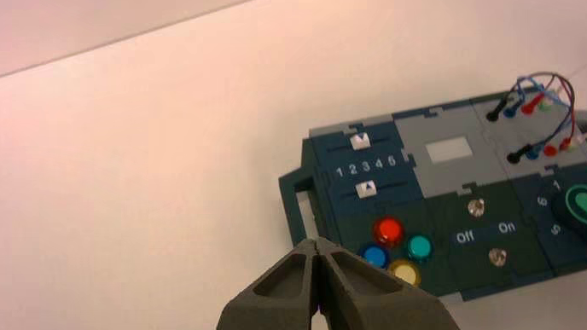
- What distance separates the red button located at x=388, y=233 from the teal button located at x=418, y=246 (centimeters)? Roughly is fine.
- About 3 cm
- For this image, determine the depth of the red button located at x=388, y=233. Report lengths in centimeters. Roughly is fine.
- About 37 cm
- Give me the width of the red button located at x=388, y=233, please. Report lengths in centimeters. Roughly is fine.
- About 3 cm
